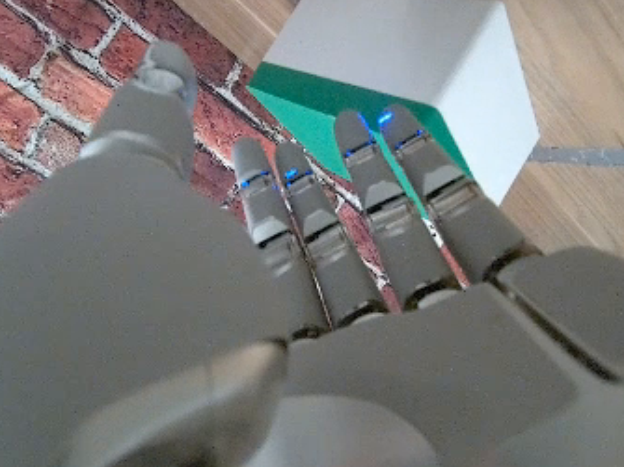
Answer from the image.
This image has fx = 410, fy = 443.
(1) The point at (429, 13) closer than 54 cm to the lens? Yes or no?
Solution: yes
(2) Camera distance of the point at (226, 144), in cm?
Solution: The point at (226, 144) sits about 60.2 cm away.
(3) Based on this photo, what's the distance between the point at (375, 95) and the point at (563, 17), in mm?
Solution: Best guess: 94 mm.
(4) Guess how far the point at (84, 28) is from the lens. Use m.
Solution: Roughly 0.517 m from the viewpoint.
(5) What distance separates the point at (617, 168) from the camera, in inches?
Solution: I'd estimate 10.4 in.
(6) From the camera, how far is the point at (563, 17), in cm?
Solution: Roughly 19.2 cm.
